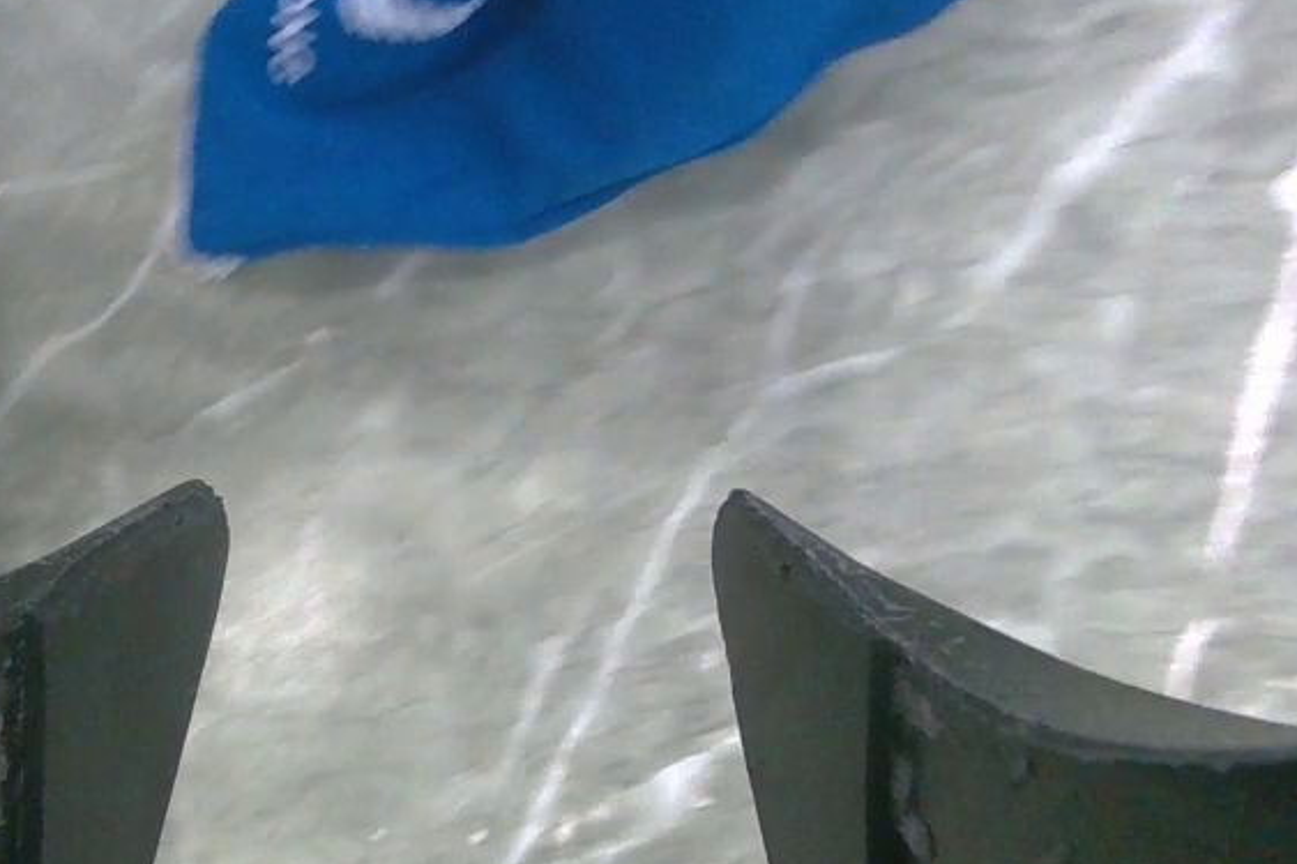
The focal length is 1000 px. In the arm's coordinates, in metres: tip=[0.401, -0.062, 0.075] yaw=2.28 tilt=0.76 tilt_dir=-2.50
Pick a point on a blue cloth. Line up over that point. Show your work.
Blue cloth: at (558, 3)
Going straight down, the gripper lands at: (457, 428)
Offset right in the image ≈ 0.017 m
Offset up in the image ≈ 0.081 m
Image right, in the arm's axes = (cos(yaw), sin(yaw)) = (cos(2.28), sin(2.28)) = (-0.651, 0.759)
Image up, in the arm's axes = (-sin(yaw), cos(yaw)) = (-0.759, -0.651)
Move = offset right × image right + offset up × image up = 0.017 × (-0.651, 0.759) + 0.081 × (-0.759, -0.651) = (-0.073, -0.040) m
Goal = tip + move = (0.401, -0.062) + (-0.073, -0.040) = (0.328, -0.102) m
Length of the move = √((-0.073)² + (-0.040)²) = 0.083 m
Lined up already (within 0.02 m)? 0.083 ≥ 0.02, so no
